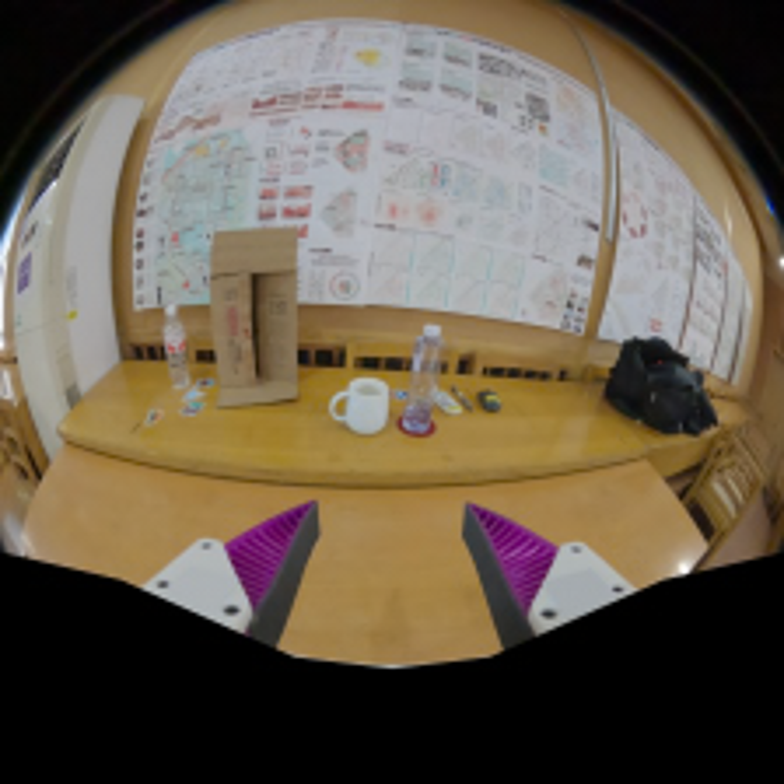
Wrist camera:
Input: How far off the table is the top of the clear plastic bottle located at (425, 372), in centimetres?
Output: Its top is 27.3cm up.
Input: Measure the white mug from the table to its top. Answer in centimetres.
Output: I'd say 14.3cm.
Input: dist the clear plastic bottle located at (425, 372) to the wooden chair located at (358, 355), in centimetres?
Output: About 36.8cm.
